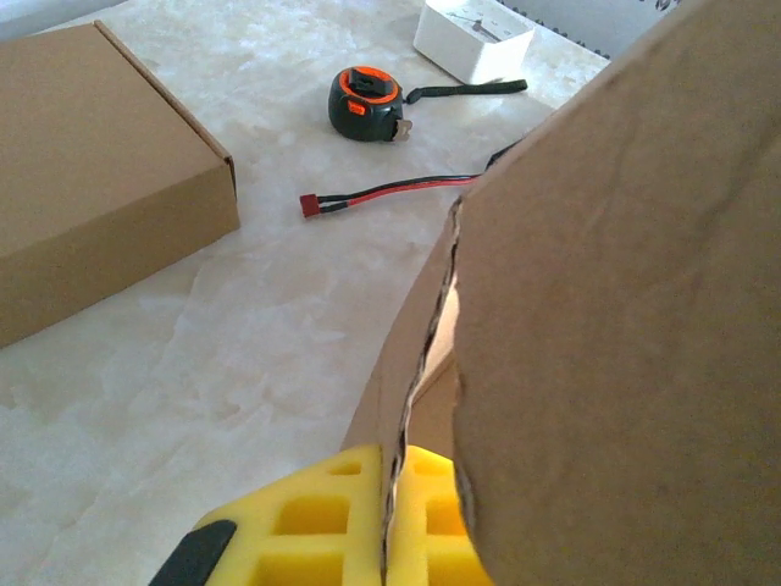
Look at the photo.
If the robot picked up the tape measure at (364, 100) and set it down at the brown corrugated cardboard box at (603, 350), would the object move farther from the camera or closer to the camera? Format: JSON
Answer: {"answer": "closer"}
Given the brown corrugated cardboard box at (603, 350), is the small cardboard box at (117, 186) left or right of it in the image? Format: JSON
Answer: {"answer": "left"}
To get the tape measure over to the small cardboard box at (117, 186), would it have to go right or left in the image? Format: JSON
Answer: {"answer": "left"}
which way does the brown corrugated cardboard box at (603, 350) move in the image to get to the tape measure, up or down? Format: JSON
Answer: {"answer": "up"}
Does the width of the tape measure exceed 1 in? Format: JSON
Answer: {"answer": true}
Relative to the camera, is the brown corrugated cardboard box at (603, 350) closer or farther than the small cardboard box at (117, 186)? Format: JSON
Answer: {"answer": "closer"}
If the robot picked up the small cardboard box at (117, 186) and carried it over to the brown corrugated cardboard box at (603, 350), would it move up or down in the image? Format: JSON
Answer: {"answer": "down"}
